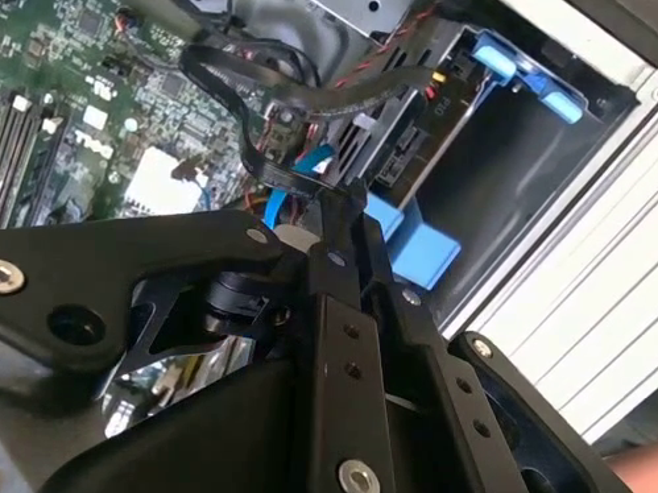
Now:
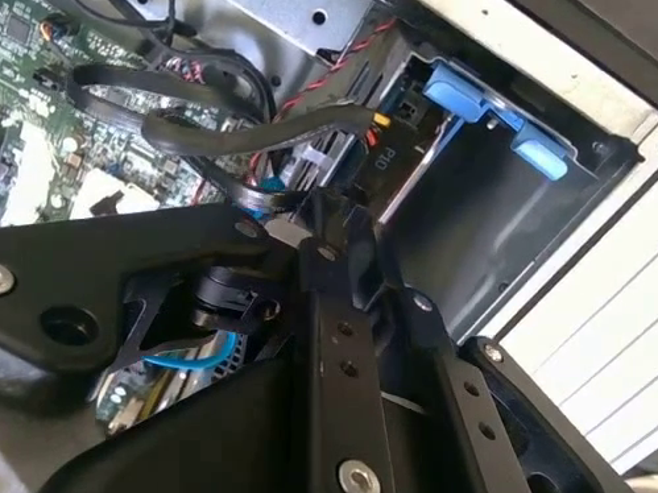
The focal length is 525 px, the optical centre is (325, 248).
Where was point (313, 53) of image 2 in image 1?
[367, 35]
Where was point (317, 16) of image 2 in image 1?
[372, 4]
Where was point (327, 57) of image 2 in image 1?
[378, 38]
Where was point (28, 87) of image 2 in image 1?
[93, 74]
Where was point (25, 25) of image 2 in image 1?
[96, 19]
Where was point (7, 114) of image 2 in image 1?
[72, 98]
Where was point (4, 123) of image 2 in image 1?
[70, 106]
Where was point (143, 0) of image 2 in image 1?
out of view
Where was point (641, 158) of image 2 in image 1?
[638, 103]
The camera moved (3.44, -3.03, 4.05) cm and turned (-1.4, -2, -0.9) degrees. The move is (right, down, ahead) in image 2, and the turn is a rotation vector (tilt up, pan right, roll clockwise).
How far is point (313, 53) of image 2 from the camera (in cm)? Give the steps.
In image 1: (367, 35)
Lens distortion: small
Corrected for the turn = (367, 35) rotated by (1.4, 2, 0.9) degrees = (390, 20)
Shift in x = 390 − 313 = 77 px
Pixels from centre = 390 − 325 = 65 px
Depth = (focal length × move right − pixels from centre × move ahead) ÷ shift = (525 × 3.44 − 65 × 4.05) ÷ 77 = (1806 − 263.25) ÷ 77 = 1542.75 ÷ 77 = 20.0 cm
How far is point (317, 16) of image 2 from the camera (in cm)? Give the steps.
In image 1: (372, 4)
Lens distortion: small
Corrected for the turn = (372, 4) rotated by (1.4, 2, 0.9) degrees = (395, -12)
Shift in x = 395 − 317 = 78 px
Pixels from centre = 395 − 325 = 70 px
Depth = (focal length × move right − pixels from centre × move ahead) ÷ shift = (525 × 3.44 − 70 × 4.05) ÷ 78 = (1806 − 283.5) ÷ 78 = 1522.5 ÷ 78 = 19.5 cm
